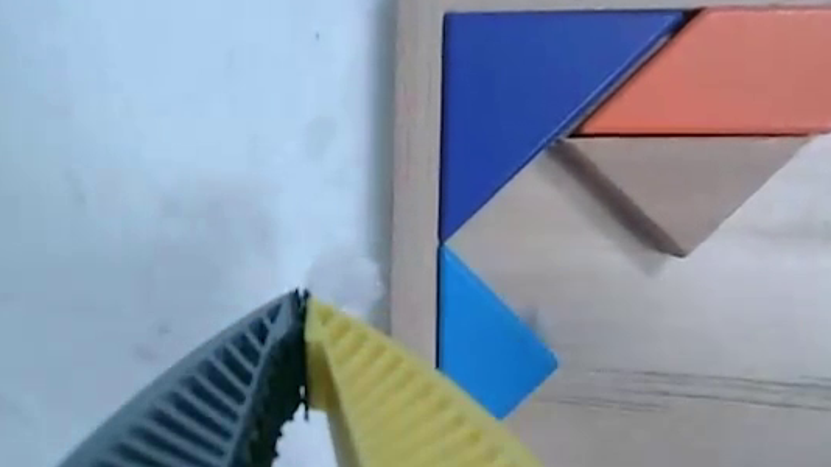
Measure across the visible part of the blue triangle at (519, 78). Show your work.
True span ≈ 3.3 cm
Endpoints: (461, 12), (566, 131)
Span in the image = √((566 − 461)² + (131 − 12)²) = 159 px
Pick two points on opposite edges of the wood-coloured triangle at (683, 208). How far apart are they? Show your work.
True span ≈ 2.4 cm
Endpoints: (683, 137), (683, 254)
Span in the image = 254 − 137 = 117 px
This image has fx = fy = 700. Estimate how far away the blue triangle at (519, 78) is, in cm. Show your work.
Distance from the camera = focal length × true span / span in the image = 700 × 3.3 / 159 = 14.5 cm
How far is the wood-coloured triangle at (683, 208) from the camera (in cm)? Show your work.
Distance from the camera = focal length × true span / span in the image = 700 × 2.4 / 117 = 14.4 cm
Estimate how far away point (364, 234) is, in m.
0.16
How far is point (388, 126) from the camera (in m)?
0.16
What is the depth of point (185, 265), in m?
0.16
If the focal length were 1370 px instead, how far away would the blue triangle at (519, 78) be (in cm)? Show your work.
Distance from the camera = focal length × true span / span in the image = 1370 × 3.3 / 159 = 28.4 cm
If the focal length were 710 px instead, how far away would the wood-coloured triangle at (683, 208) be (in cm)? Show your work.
Distance from the camera = focal length × true span / span in the image = 710 × 2.4 / 117 = 14.6 cm
